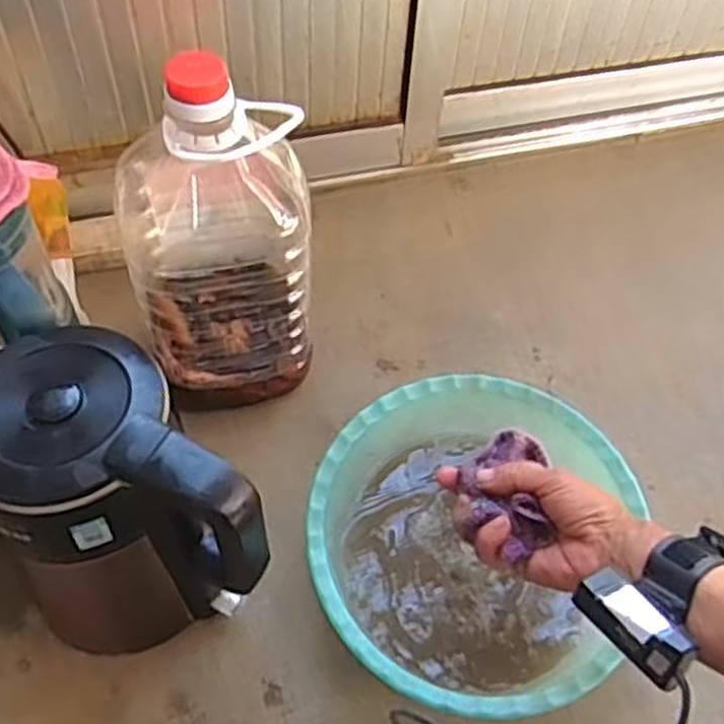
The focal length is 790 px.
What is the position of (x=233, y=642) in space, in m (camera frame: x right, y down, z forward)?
(-0.104, 0.225, 0.669)

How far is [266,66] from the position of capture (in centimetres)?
82.5

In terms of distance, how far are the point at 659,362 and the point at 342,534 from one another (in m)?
0.39

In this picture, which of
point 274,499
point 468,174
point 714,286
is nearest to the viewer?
point 274,499

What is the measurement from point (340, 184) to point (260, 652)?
21.76 inches

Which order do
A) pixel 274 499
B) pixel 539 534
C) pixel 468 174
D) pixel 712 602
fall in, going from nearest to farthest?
pixel 712 602
pixel 539 534
pixel 274 499
pixel 468 174

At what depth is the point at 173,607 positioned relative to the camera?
656 mm

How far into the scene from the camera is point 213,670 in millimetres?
658

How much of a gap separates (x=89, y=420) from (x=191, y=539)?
12.5cm

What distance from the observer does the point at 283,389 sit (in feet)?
2.55

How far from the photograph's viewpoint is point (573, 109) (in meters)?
1.03

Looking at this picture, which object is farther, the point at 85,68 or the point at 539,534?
the point at 85,68

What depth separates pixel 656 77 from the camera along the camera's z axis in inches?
40.81

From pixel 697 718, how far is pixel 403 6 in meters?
0.71

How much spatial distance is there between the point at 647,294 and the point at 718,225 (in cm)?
15.5

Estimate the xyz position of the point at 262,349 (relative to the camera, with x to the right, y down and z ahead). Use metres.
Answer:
(-0.095, -0.013, 0.770)

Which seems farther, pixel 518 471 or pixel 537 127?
pixel 537 127

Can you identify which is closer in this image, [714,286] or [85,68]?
[85,68]

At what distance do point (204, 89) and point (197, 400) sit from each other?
33.3cm

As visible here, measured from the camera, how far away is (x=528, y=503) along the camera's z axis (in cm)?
56.0

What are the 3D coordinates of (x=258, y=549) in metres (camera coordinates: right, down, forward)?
(-0.069, 0.126, 0.551)

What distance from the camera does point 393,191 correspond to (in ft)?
3.24

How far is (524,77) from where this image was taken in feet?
3.26
